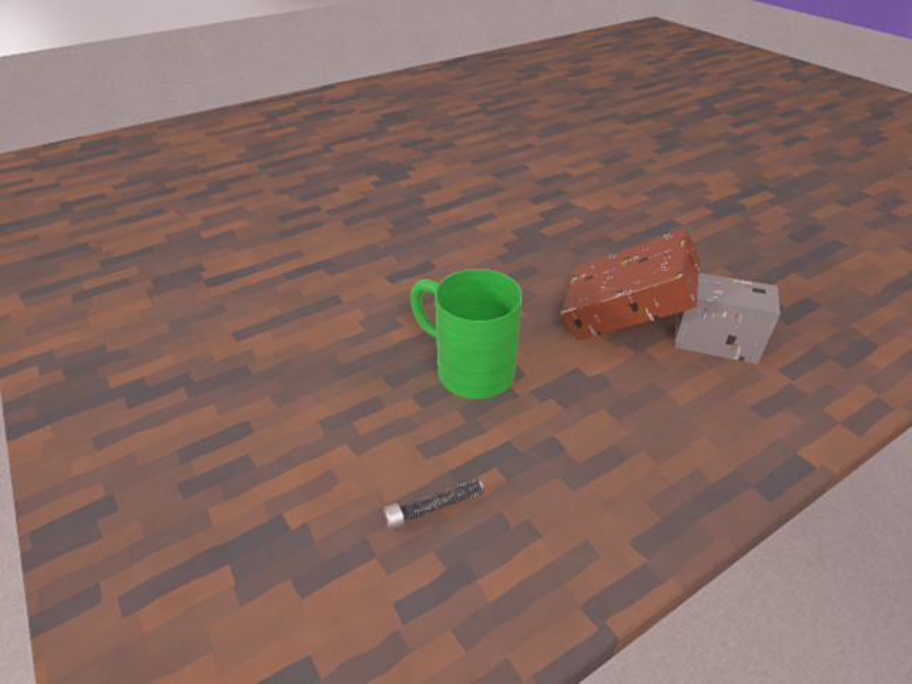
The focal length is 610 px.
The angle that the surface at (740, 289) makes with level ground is 0 degrees.
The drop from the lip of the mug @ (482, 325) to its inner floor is 3.3 inches.
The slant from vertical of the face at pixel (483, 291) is 0 degrees.
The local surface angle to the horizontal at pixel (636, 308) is 90 degrees.
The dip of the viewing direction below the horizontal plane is 42 degrees.
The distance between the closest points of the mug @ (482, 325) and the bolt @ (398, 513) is 3.6 inches.
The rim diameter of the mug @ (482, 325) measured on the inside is 2.7 inches.
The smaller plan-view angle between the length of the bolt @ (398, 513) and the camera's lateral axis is 23 degrees.
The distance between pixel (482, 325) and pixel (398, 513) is 6.0 inches.
